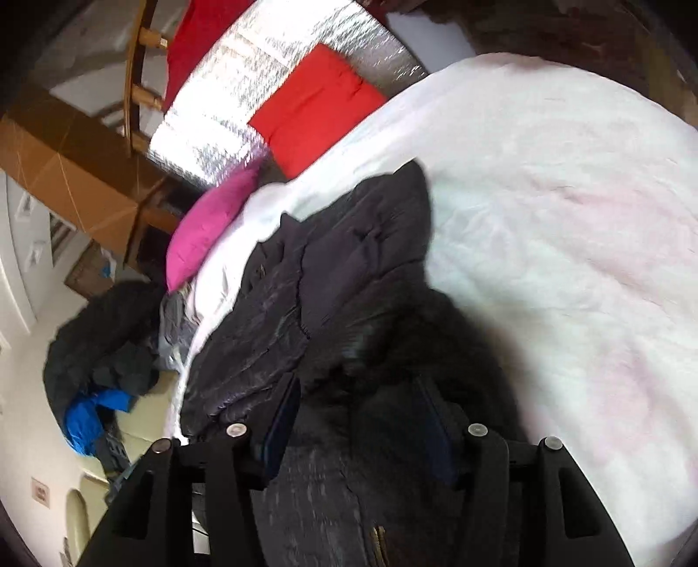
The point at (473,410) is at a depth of 4.3 inches.
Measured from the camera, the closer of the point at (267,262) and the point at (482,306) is the point at (482,306).
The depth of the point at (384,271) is 6.6 inches.
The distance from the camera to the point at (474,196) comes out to 7.9 inches.
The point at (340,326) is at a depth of 6.0 inches.
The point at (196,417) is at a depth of 12.1 inches.
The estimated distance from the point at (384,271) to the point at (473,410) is 3.9 inches.
